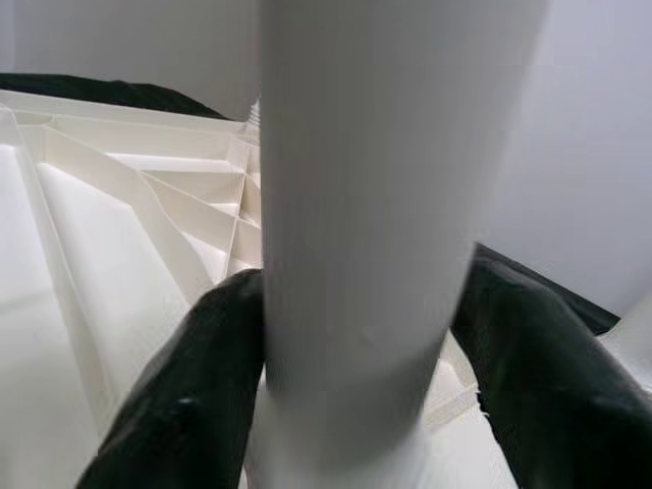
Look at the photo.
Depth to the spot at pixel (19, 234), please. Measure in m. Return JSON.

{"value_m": 0.227}

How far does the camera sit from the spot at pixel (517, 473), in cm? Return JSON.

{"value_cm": 6.5}

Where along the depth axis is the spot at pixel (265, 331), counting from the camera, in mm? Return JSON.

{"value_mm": 77}

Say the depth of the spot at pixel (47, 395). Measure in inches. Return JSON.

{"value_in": 5.8}

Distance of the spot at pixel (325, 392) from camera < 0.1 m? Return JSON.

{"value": true}

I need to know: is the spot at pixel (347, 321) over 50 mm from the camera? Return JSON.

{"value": true}

